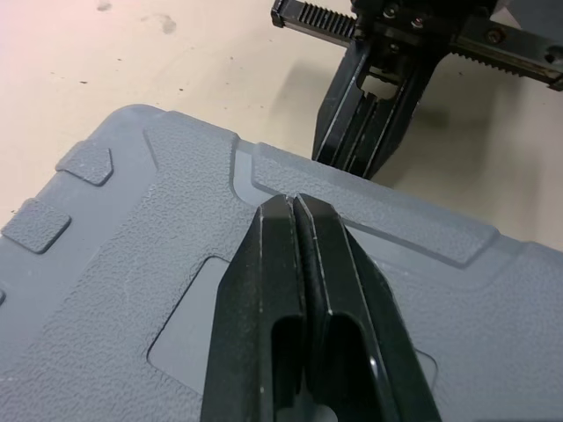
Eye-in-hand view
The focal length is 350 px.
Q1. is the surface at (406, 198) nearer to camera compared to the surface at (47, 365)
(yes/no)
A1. No.

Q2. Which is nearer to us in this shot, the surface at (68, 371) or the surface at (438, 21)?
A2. The surface at (68, 371).

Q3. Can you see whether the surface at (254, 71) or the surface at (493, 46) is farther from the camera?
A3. The surface at (254, 71).

